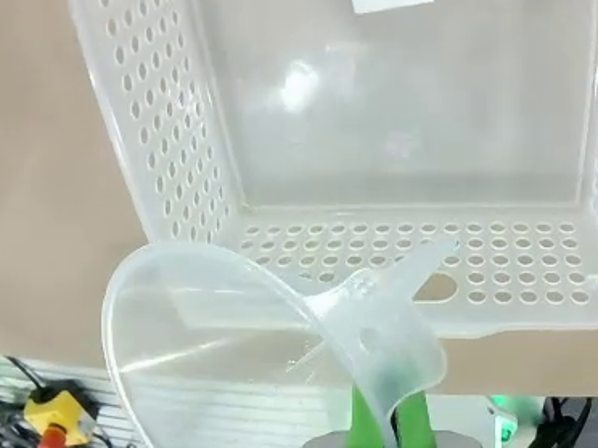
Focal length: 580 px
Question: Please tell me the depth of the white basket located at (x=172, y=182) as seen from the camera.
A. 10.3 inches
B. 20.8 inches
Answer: A

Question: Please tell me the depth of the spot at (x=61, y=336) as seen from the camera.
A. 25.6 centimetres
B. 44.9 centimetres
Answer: B

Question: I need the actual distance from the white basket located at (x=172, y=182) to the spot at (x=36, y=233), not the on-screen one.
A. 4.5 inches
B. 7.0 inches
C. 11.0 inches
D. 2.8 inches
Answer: B

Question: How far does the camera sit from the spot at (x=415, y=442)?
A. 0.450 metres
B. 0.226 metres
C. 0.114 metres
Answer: C

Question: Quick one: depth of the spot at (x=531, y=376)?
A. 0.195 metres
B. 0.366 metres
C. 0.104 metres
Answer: B

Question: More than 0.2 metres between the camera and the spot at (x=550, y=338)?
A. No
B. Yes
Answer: B

